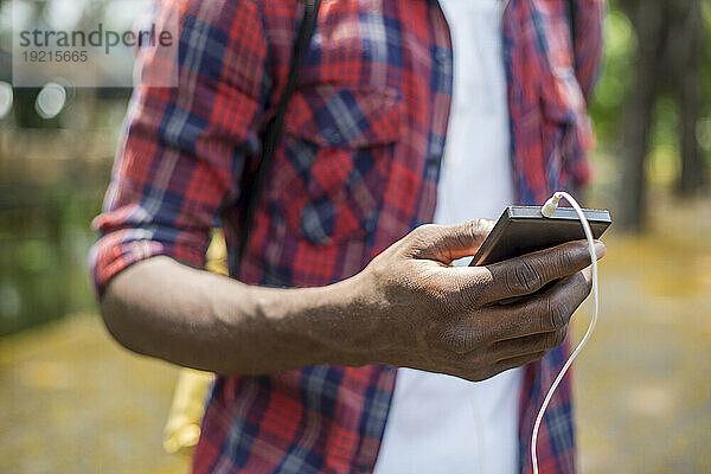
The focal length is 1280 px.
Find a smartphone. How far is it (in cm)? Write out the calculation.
Location: (536, 231)
Endpoints: (474, 255), (609, 213)
Span in pixels = sqrt((609 - 474)^2 + (255 - 213)^2) = 141 px
True span: about 9.2 cm
Depth = focal length * true span / span in pixels = 1280 * 9.2 / 141 = 83.5 cm
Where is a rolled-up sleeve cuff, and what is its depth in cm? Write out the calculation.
Location: (136, 251)
Endpoints: (89, 260), (205, 244)
Span in pixels = sqrt((205 - 89)^2 + (260 - 244)^2) = 117 px
True span: about 9.1 cm
Depth = focal length * true span / span in pixels = 1280 * 9.1 / 117 = 99.6 cm
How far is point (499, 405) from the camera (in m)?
1.084
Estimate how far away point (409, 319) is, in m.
0.866
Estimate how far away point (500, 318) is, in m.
0.847
